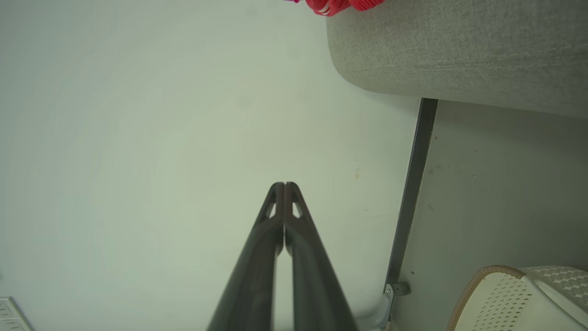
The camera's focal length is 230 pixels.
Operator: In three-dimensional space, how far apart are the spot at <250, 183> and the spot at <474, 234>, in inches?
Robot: 23.0 in
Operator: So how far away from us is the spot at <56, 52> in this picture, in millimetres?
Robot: 418 mm
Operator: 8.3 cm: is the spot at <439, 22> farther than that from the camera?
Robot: Yes
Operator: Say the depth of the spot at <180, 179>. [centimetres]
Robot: 58.4 cm
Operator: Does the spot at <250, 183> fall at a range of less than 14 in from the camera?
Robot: No
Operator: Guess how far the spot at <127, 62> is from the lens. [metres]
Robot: 0.454 m
